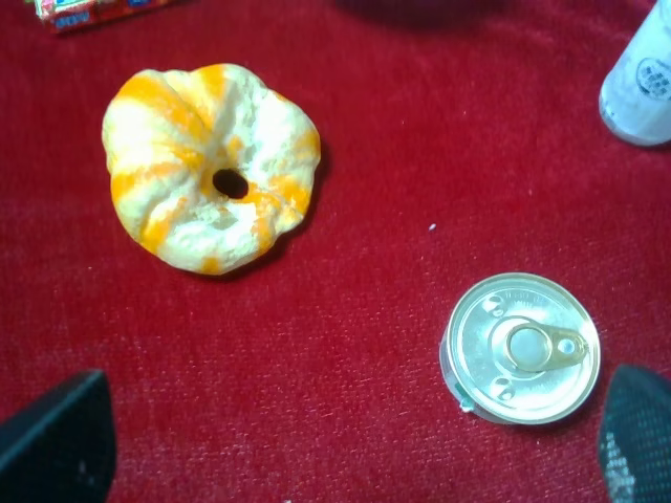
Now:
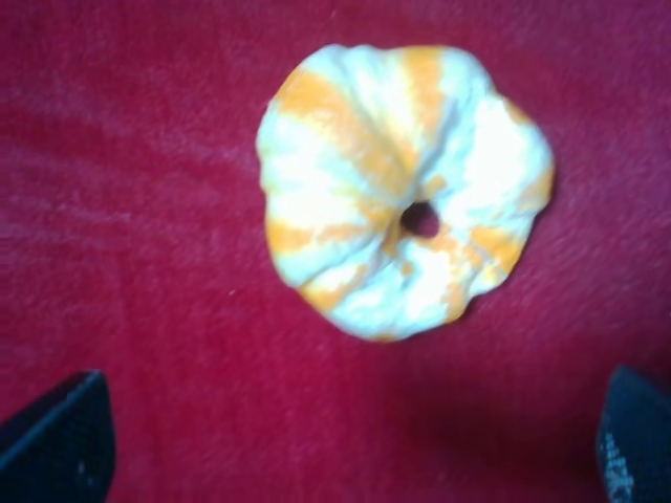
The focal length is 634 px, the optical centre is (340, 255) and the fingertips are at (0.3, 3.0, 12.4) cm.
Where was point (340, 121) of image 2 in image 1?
[153, 93]
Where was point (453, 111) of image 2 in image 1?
[234, 88]
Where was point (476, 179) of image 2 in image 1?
[262, 139]
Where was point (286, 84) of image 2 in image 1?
[118, 91]
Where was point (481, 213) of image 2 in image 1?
[272, 163]
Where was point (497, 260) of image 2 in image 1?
[292, 202]
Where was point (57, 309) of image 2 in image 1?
out of view
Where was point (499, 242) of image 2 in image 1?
[291, 188]
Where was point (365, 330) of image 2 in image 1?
[194, 255]
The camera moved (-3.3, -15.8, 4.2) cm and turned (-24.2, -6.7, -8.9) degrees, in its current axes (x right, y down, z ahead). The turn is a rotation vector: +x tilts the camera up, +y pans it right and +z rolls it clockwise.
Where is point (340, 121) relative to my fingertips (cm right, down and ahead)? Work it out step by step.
In image 1: (153, 93)
Lens distortion: small
Without the rotation = (153, 93) rotated by (24.2, 6.7, 8.9) degrees = (253, -269)
Disparity in y = -269 - 121 = -390 px
Pixels from centre = -269 - 255 = -524 px
Depth = (focal length · move down - pixels from centre · move ahead) / disparity = (634 · (-15.8) - (-524) · 4.2) / (-390) = (-10017.2 - (-2200.8)) / (-390) = -7816.4 / (-390) = 20.0 cm
Right of the camera = (x - centre x) · depth / focal length = (340 - 340) · 20.0 / 634 = 0.0 cm
Down from the camera = (y - centre y) · depth / focal length = (121 - 255) · 20.0 / 634 = -4.2 cm
Offset = (right, down, depth) - fingertips = (0.0, -4.2, 20.0) - (0.3, 3.0, 12.4) = (-0.3, -7.2, 7.6) cm
If I closed now, would that point be between the fingertips? no
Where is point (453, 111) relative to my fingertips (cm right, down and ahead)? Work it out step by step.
In image 1: (234, 88)
Lens distortion: small
Without the rotation = (234, 88) rotated by (24.2, 6.7, 8.9) degrees = (351, -266)
Disparity in y = -266 - 111 = -377 px
Pixels from centre = -266 - 255 = -521 px
Depth = (focal length · move down - pixels from centre · move ahead) / disparity = (634 · (-15.8) - (-521) · 4.2) / (-377) = (-10017.2 - (-2188.2)) / (-377) = -7829 / (-377) = 20.8 cm
Right of the camera = (x - centre x) · depth / focal length = (453 - 340) · 20.8 / 634 = 3.7 cm
Down from the camera = (y - centre y) · depth / focal length = (111 - 255) · 20.8 / 634 = -4.7 cm
Offset = (right, down, depth) - fingertips = (3.7, -4.7, 20.8) - (0.3, 3.0, 12.4) = (3.4, -7.7, 8.4) cm
If I closed now, would that point be between the fingertips? no
